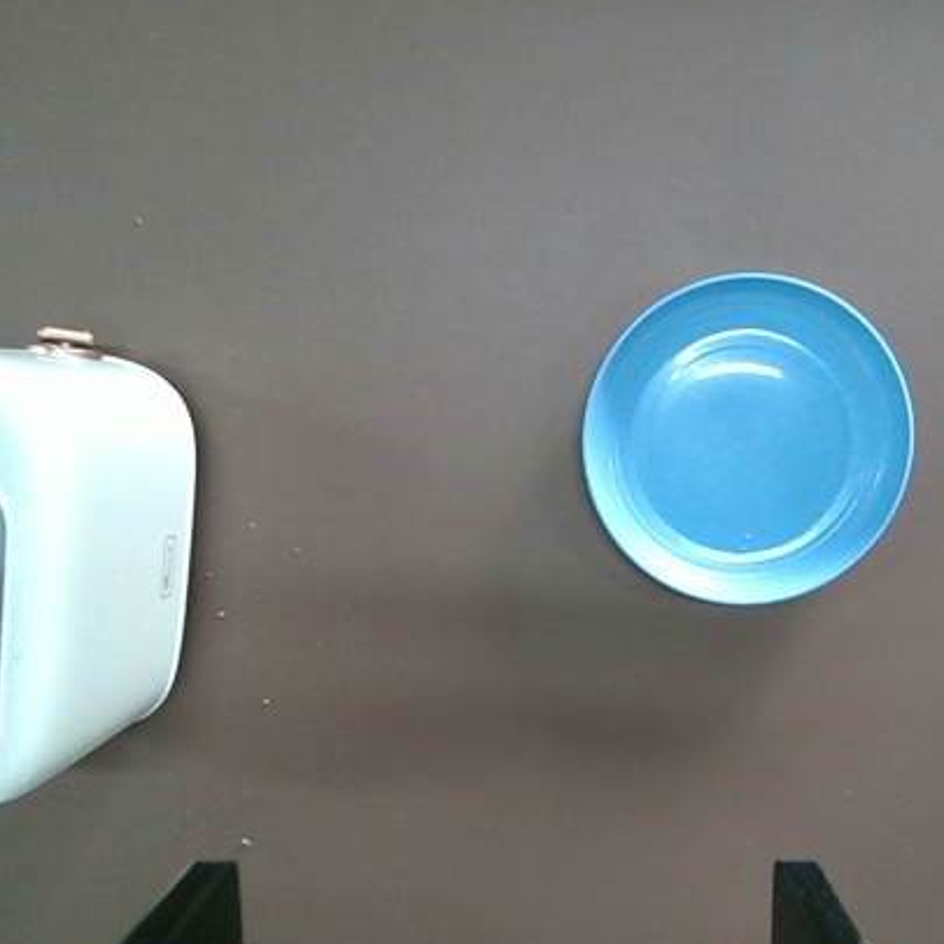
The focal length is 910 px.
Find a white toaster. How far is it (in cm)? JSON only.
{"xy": [38, 465], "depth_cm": 41.0}
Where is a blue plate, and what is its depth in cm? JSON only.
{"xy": [749, 413], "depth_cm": 55.5}
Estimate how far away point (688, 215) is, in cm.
54.6
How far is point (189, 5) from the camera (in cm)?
53.0
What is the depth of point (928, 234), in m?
0.55
